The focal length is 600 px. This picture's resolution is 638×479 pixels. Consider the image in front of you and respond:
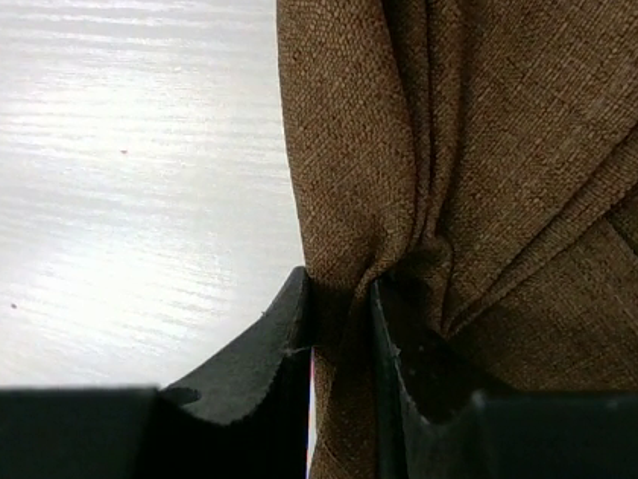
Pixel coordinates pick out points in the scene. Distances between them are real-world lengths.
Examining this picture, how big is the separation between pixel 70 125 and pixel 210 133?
0.185 ft

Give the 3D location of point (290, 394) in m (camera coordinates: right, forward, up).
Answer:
(-0.005, 0.107, -0.027)

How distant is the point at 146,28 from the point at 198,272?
7.5 centimetres

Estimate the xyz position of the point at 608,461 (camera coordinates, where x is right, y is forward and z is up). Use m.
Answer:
(0.016, 0.034, -0.012)

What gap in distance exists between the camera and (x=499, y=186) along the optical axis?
0.426ft

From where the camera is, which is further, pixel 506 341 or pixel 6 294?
pixel 6 294

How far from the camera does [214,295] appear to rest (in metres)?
0.19

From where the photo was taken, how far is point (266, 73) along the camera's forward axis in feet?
0.53

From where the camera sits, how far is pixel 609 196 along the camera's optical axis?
0.12m

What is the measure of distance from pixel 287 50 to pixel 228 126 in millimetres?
43

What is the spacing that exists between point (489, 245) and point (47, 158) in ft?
0.51

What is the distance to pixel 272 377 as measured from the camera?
92 mm

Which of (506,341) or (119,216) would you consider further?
(119,216)

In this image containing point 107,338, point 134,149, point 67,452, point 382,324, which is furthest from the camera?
point 107,338

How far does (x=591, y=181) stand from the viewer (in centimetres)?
12.1

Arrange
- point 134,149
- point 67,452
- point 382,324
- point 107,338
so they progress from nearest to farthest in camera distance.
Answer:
1. point 67,452
2. point 382,324
3. point 134,149
4. point 107,338

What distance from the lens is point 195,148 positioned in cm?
17.9

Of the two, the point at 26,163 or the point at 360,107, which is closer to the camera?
the point at 360,107

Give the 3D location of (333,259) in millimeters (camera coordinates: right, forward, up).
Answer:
(3, 139, -4)

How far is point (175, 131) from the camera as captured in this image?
18.0 cm

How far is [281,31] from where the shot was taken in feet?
0.44

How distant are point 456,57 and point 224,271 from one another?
9.8 centimetres
